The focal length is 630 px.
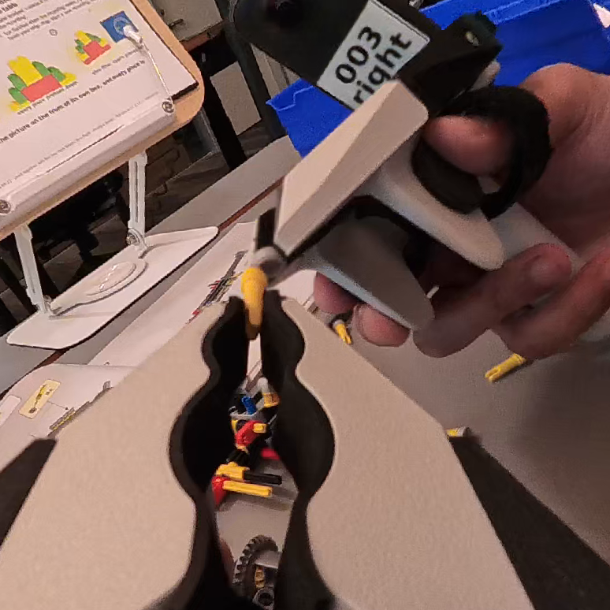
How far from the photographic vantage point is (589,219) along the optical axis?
0.260 metres

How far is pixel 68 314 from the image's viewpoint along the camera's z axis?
65.5 cm

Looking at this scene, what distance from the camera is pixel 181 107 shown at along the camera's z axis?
25.59 inches

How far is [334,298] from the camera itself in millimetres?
213

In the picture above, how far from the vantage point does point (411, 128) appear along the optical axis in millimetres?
179

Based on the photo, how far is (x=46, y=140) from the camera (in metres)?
0.558
